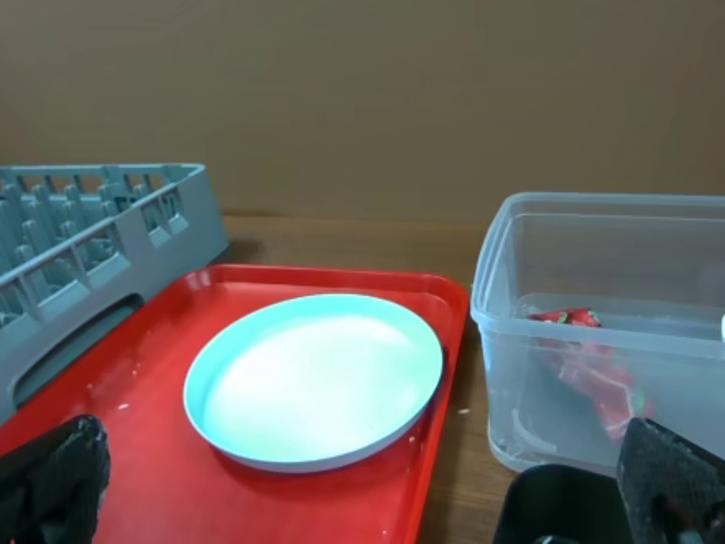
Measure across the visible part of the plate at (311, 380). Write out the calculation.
True span ≈ 17.9 cm
Edges: (188, 415), (440, 352)
Span in pixels = √((440 − 188)² + (415 − 352)²) = 260 px
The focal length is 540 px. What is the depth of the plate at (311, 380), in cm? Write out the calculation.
Depth = focal length × true span ÷ span in pixels = 540 × 17.9 ÷ 260 = 37.2 cm
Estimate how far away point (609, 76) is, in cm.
50.9
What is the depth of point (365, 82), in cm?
59.6
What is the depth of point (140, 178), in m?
0.667
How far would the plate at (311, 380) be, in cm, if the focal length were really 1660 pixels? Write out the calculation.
Depth = focal length × true span ÷ span in pixels = 1660 × 17.9 ÷ 260 = 114.3 cm
